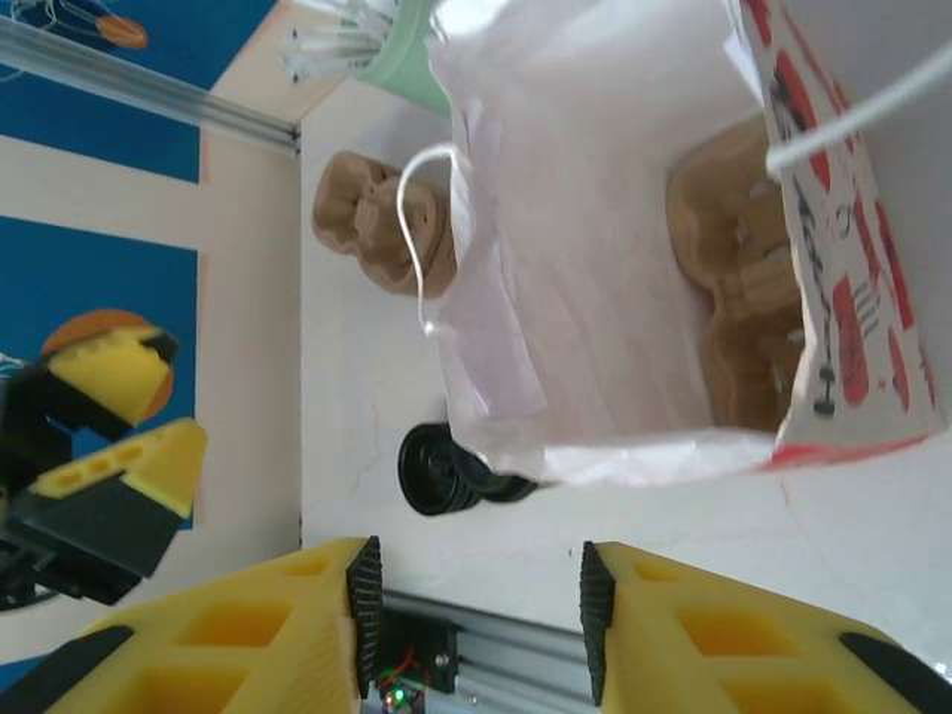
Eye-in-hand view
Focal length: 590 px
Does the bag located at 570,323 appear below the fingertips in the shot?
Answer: Nope.
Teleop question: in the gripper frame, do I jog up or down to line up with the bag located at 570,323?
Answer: It's down in the gripper's frame.
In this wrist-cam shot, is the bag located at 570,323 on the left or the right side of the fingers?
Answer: Pretty sure it's right.
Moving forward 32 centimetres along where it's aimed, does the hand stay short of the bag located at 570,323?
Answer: Nope.
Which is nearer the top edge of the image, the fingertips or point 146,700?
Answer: The fingertips are nearer the top of the image than point 146,700.
